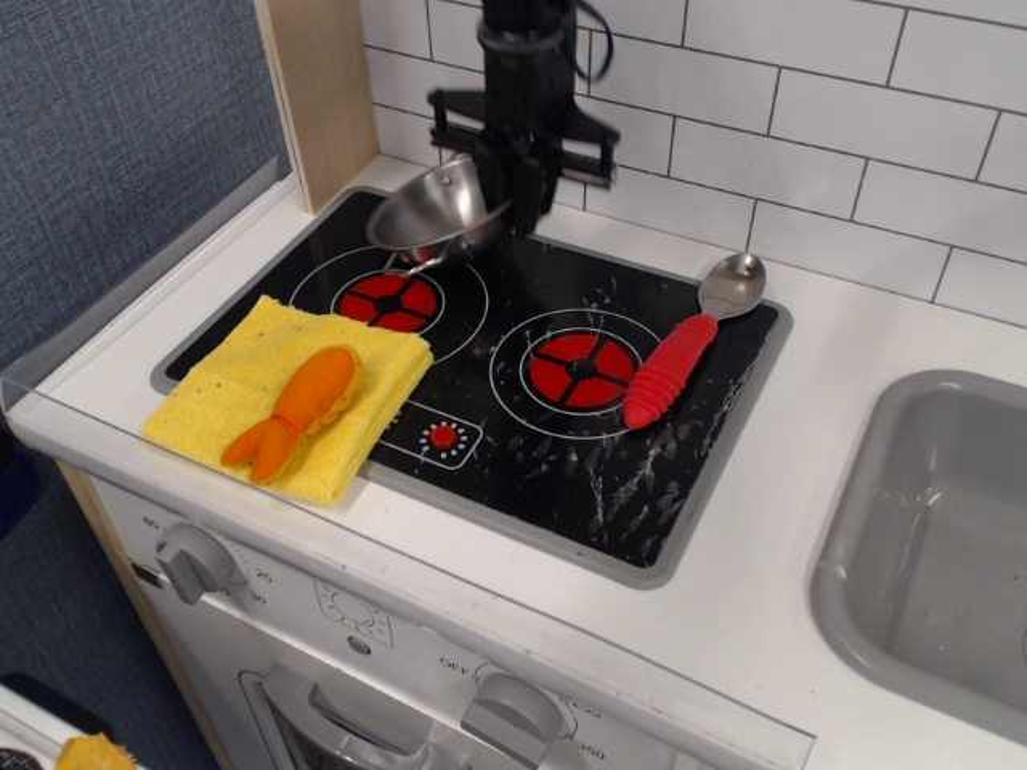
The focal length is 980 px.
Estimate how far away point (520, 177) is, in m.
0.49
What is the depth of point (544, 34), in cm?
43.9
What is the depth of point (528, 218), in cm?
50.4
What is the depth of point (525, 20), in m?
0.43
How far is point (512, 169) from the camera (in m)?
0.51
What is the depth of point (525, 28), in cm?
43.5
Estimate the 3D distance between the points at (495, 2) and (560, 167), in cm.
8.6
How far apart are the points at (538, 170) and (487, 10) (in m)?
0.08
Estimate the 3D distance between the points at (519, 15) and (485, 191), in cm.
9.8
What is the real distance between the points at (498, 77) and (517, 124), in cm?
2.4
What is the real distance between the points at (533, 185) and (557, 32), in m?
0.07
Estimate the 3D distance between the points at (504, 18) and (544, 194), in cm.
8.9
